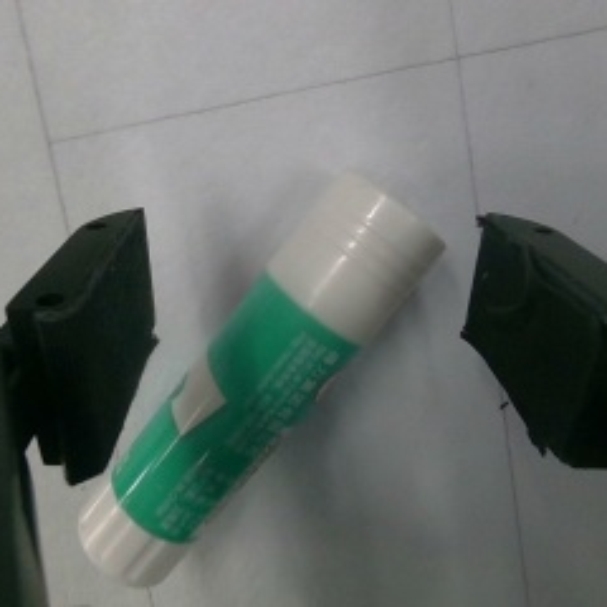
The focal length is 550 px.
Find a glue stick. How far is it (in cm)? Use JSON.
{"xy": [347, 266], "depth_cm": 10.2}
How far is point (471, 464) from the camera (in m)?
0.129
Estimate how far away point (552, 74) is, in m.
0.114
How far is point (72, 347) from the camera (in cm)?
7.5
